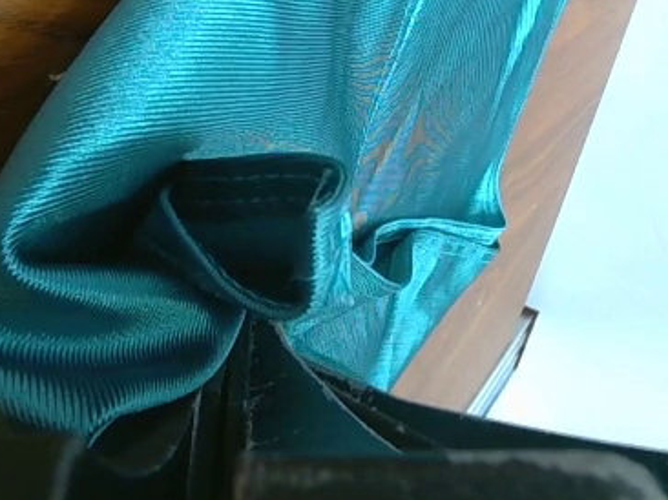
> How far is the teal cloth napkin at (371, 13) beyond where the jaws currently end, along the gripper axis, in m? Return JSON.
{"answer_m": 0.057}
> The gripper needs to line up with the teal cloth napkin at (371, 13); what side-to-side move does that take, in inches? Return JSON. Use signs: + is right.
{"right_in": 1.2}
